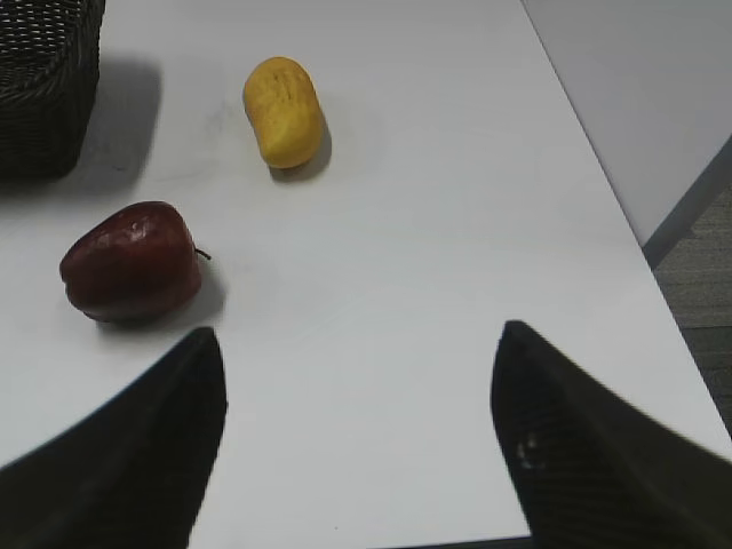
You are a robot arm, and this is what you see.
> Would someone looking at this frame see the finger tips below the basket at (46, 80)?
yes
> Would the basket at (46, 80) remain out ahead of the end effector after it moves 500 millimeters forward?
no
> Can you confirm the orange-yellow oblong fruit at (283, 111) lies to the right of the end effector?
no
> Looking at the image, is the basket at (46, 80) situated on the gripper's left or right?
left
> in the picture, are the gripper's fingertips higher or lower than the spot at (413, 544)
higher
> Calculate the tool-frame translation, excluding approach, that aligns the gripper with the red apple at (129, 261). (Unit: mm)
left by 135 millimeters / down by 70 millimeters
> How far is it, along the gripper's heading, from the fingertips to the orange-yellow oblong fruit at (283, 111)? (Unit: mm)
352 millimeters
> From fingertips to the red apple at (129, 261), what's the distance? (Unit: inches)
10.1 inches
